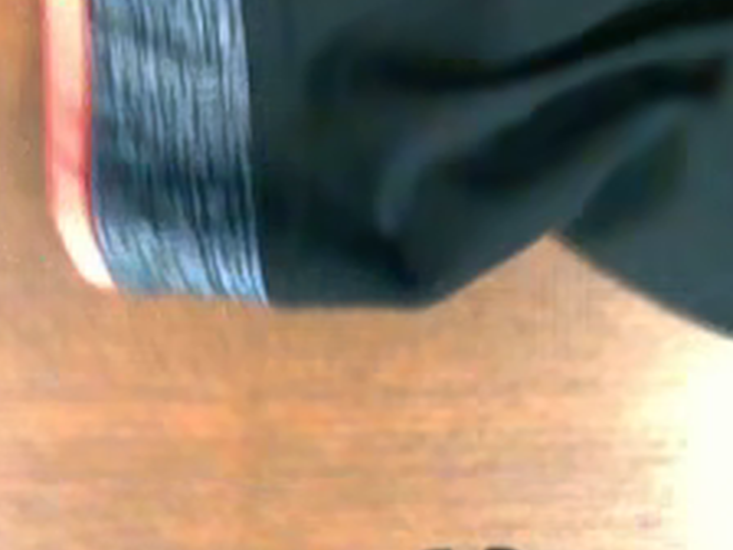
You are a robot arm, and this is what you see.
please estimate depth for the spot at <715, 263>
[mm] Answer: About 272 millimeters
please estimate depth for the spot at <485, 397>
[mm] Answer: About 281 millimeters
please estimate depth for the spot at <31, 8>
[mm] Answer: About 250 millimeters
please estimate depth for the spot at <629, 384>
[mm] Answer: About 282 millimeters
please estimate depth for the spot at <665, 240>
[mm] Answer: About 269 millimeters
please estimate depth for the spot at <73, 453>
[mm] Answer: About 278 millimeters
